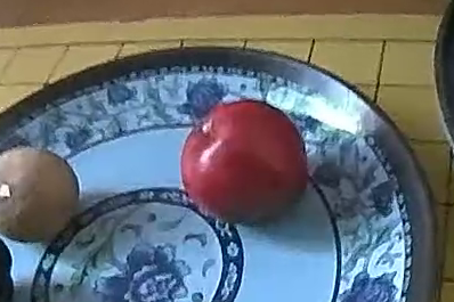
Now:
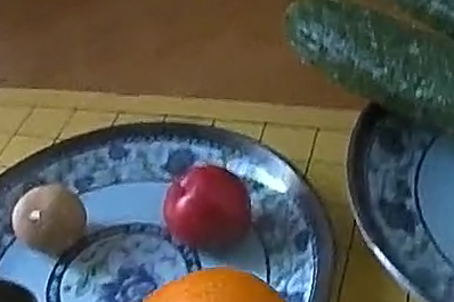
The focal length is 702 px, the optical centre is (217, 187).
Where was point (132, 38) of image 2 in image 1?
out of view
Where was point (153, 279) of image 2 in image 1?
[175, 268]
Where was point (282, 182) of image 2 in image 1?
[346, 116]
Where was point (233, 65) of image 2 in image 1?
out of view
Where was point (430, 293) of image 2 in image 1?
out of view
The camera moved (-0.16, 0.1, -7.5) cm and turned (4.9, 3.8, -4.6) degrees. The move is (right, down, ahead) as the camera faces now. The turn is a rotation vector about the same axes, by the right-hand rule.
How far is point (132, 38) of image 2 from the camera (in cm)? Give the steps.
In image 1: out of view, so can't triangulate
Depth by eye ≈ 38.7 cm
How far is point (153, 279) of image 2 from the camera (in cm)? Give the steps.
In image 1: (175, 268)
Lens distortion: small
Corrected for the turn = (175, 268) rotated by (-4.9, -3.8, 4.6) degrees = (118, 325)
Shift in y = 325 − 279 = 46 px
Pixels from centre = 325 − 187 = 138 px
Depth = (focal length × move down − pixels from centre × move ahead) / shift = (702 × 0.1 − 138 × (-7.5)) / 46 = (70.2 − (-1035)) / 46 = 1105.2 / 46 = 24.0 cm
